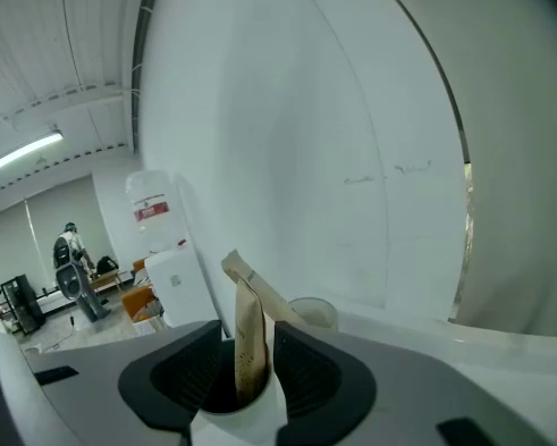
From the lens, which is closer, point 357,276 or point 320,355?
point 320,355

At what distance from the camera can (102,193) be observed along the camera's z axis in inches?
91.66

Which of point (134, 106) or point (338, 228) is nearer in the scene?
point (338, 228)

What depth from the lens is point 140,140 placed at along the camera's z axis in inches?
84.82

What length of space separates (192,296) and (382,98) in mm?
1063

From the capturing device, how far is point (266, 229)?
0.401m

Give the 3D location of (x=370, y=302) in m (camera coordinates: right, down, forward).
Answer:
(0.152, 0.124, 0.250)

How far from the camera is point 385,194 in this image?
20.4cm

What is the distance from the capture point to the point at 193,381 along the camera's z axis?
2.40 inches

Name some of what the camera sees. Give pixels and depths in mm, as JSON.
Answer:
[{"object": "toothbrush", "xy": [250, 334], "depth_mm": 105}, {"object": "pale cup", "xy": [315, 311], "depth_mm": 215}]

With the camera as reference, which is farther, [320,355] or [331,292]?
[331,292]

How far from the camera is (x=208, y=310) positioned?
0.892 metres

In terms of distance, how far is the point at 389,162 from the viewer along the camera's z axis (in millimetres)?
190

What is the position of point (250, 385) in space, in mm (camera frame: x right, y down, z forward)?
(-18, 128, 101)

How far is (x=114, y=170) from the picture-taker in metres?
2.467

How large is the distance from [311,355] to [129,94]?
2725 millimetres

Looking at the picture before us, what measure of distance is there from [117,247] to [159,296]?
3.044m

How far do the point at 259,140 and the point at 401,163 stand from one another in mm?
259
